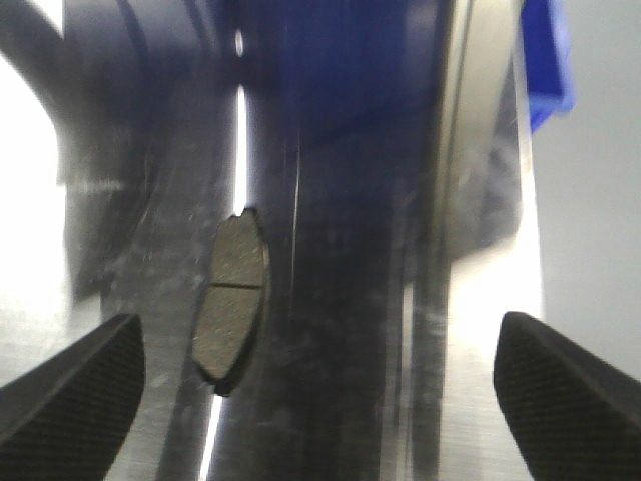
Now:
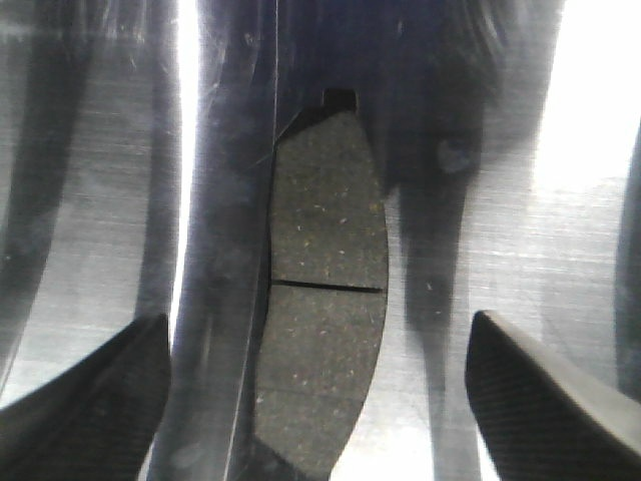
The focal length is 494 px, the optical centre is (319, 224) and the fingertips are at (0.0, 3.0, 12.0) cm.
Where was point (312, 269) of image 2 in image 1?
[226, 277]
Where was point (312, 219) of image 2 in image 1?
[228, 256]
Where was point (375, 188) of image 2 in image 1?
[257, 242]
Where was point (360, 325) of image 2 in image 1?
[246, 301]
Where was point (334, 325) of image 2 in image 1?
[234, 302]
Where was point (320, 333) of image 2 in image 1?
[227, 306]
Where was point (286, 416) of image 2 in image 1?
[208, 345]
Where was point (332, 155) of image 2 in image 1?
[239, 229]
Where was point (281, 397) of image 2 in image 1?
[207, 336]
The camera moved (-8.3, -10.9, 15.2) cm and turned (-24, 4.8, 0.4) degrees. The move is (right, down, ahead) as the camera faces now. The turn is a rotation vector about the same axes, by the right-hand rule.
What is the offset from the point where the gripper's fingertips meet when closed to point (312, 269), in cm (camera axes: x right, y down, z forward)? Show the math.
Match in image 1: (226, 277)
Lens distortion: small
Without the rotation = (226, 277) rotated by (24, -4.8, -0.4) degrees = (176, 64)
Parallax in y = 64 - 269 = -205 px
Pixels from centre = 64 - 224 = -160 px
Depth = (focal length * move down - pixels from centre * move ahead) / parallax = (494 * (-10.9) - (-160) * 15.2) / (-205) = (-5384.6 - (-2432)) / (-205) = -2952.6 / (-205) = 14.4 cm
Right of the camera = (x - centre x) * depth / focal length = (312 - 319) * 14.4 / 494 = -0.2 cm
Down from the camera = (y - centre y) * depth / focal length = (269 - 224) * 14.4 / 494 = 1.3 cm
Offset = (right, down, depth) - fingertips = (-0.2, 1.3, 14.4) - (0.0, 3.0, 12.0) = (-0.2, -1.7, 2.4) cm
Between the fingers? no
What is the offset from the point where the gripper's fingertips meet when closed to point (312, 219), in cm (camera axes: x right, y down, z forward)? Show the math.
Match in image 1: (228, 256)
Lens distortion: small
Without the rotation = (228, 256) rotated by (24, -4.8, -0.4) degrees = (176, 41)
Parallax in y = 41 - 219 = -178 px
Pixels from centre = 41 - 224 = -183 px
Depth = (focal length * move down - pixels from centre * move ahead) / parallax = (494 * (-10.9) - (-183) * 15.2) / (-178) = (-5384.6 - (-2781.6)) / (-178) = -2603 / (-178) = 14.6 cm
Right of the camera = (x - centre x) * depth / focal length = (312 - 319) * 14.6 / 494 = -0.2 cm
Down from the camera = (y - centre y) * depth / focal length = (219 - 224) * 14.6 / 494 = -0.1 cm
Offset = (right, down, depth) - fingertips = (-0.2, -0.1, 14.6) - (0.0, 3.0, 12.0) = (-0.2, -3.1, 2.6) cm
Between the fingers? no
